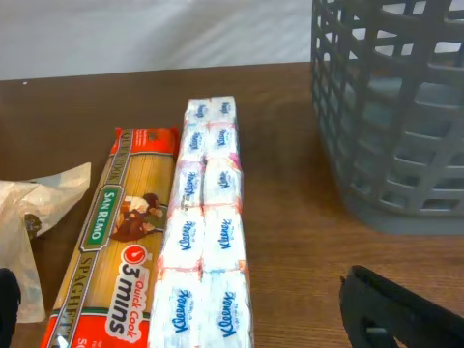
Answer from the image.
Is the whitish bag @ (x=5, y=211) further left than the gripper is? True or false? true
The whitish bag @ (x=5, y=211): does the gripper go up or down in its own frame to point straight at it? down
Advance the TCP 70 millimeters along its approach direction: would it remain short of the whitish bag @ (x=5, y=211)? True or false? true
